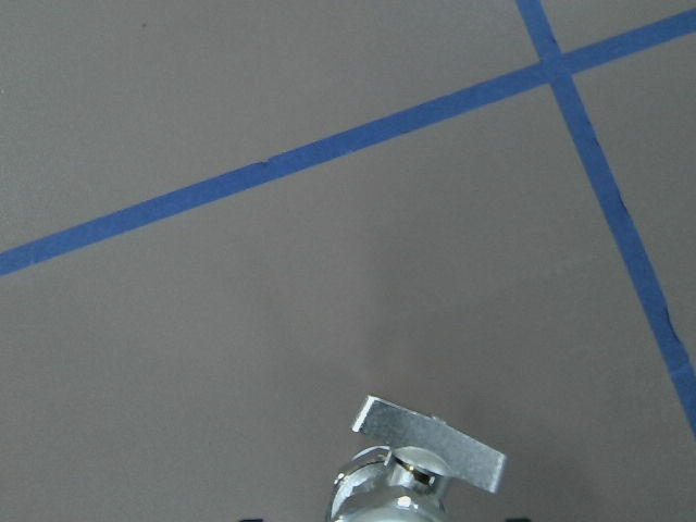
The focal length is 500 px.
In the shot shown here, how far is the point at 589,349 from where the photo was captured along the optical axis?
0.689ft

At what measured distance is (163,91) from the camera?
0.741 ft

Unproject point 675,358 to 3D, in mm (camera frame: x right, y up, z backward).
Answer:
(136, -40, -208)

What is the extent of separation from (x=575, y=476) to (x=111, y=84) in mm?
262

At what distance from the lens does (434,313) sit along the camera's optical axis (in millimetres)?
214

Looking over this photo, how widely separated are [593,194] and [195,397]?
19.0 cm

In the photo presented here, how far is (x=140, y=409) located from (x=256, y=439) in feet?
0.168

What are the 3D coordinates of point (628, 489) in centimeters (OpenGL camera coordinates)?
(11.4, -9.3, -20.5)

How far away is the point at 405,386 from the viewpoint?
0.212 metres

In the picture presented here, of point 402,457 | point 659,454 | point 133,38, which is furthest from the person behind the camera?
point 133,38

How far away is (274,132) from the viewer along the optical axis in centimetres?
22.2

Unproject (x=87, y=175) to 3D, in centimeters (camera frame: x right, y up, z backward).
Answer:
(-11.6, 3.9, -22.4)

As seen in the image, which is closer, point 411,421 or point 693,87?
point 411,421

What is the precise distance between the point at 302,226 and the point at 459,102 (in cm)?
8.7

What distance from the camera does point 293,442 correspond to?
0.212 m

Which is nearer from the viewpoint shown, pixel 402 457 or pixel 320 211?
pixel 402 457

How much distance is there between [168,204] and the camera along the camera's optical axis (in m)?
0.222

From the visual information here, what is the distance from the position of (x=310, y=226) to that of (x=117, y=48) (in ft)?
0.395

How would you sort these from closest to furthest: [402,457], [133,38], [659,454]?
1. [402,457]
2. [659,454]
3. [133,38]

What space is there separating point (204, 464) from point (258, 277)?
3.21 inches

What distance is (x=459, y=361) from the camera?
21.2 cm

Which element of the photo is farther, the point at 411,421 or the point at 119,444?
the point at 119,444

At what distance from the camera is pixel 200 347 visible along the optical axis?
216 millimetres
